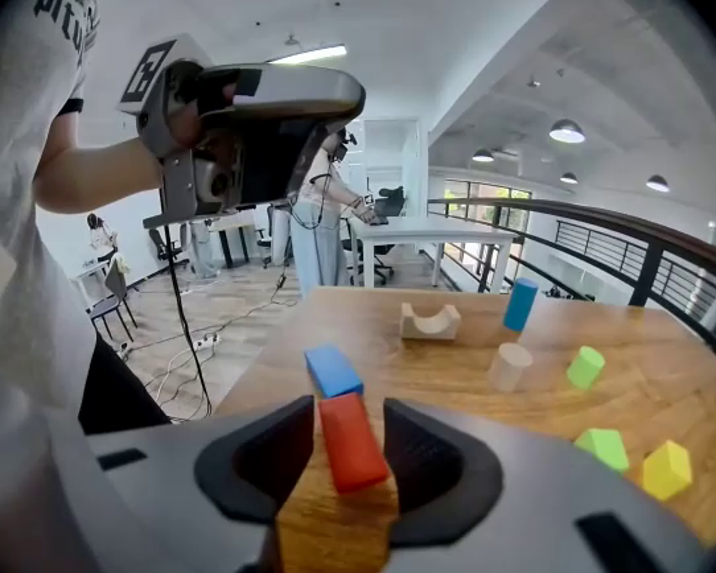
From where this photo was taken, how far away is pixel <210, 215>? 13.7 centimetres.
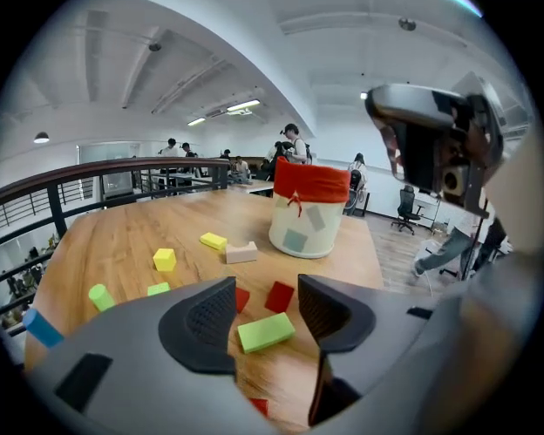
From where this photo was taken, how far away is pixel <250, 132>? 449.6 centimetres.
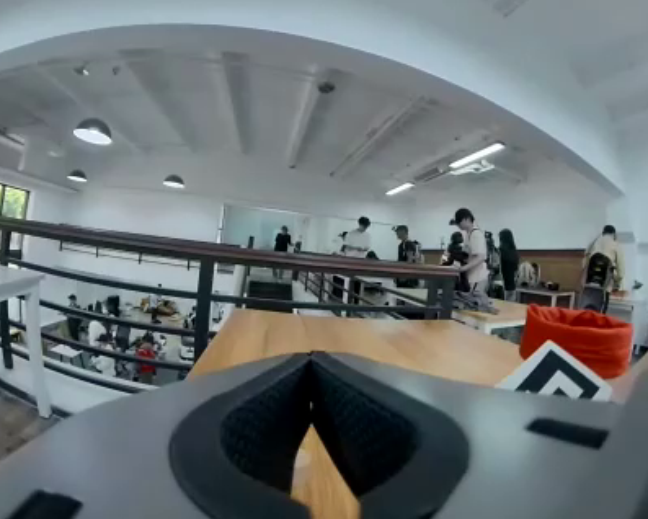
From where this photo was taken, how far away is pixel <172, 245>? 97.1 centimetres.
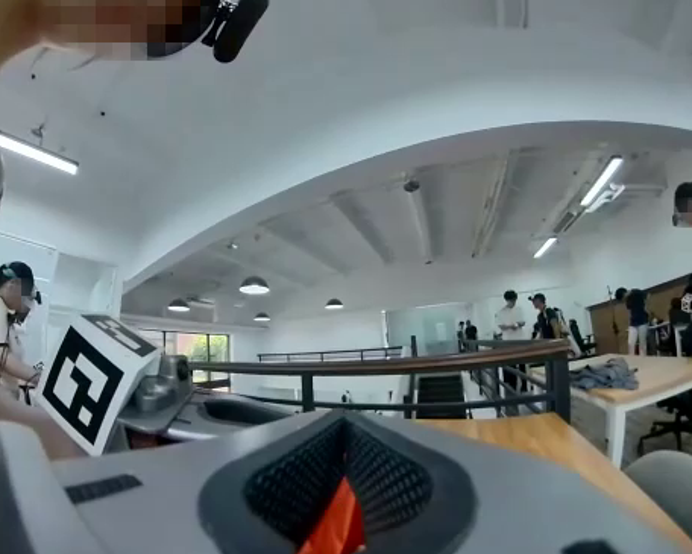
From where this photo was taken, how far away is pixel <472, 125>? 110.2 centimetres.
